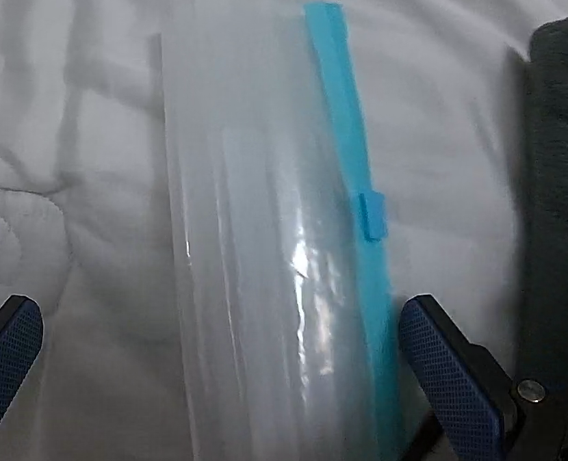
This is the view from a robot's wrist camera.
Question: camera to pixel (183, 298) distance pls
Measure in mm. Tell me briefly.
Answer: Maybe 117 mm.

Question: I want to know how far pixel (255, 216) is from the camera. Measure in mm. Answer in a sentence.
Answer: The depth is 121 mm.

Question: Estimate the camera's range to pixel (133, 147). Measure in mm. Tell me briefly.
Answer: Roughly 123 mm from the viewpoint.

Question: Give me the range from the camera to pixel (339, 329). Measure in mm. Tell me briefly.
Answer: About 117 mm.

Question: How far is pixel (556, 327) from me, looking through this camera in mm? Tell me briefly.
Answer: Somewhere near 101 mm.

Question: Camera-to-pixel (44, 158) range in mm? Tell me briefly.
Answer: 120 mm or so.

